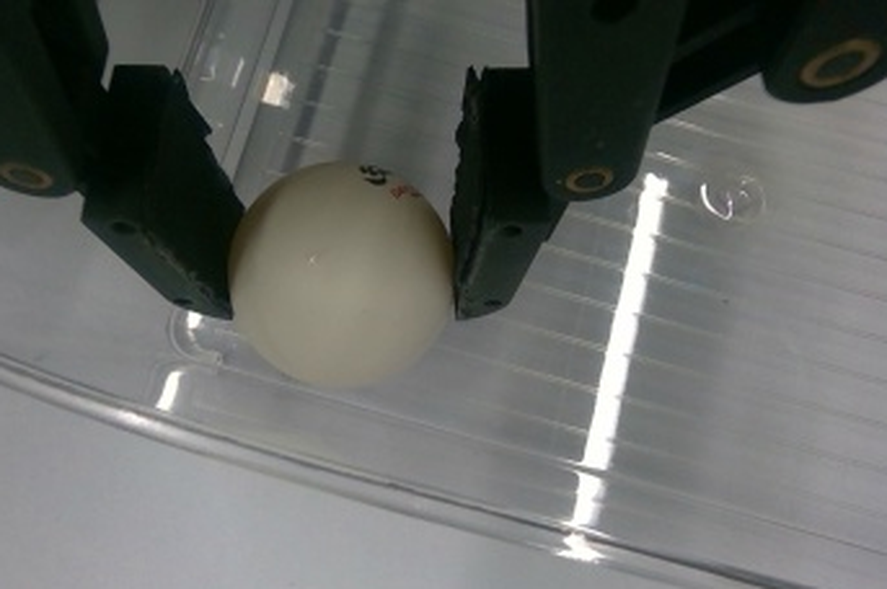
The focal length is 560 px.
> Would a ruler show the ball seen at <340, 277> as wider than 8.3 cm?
no
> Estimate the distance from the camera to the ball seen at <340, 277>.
about 7.5 cm
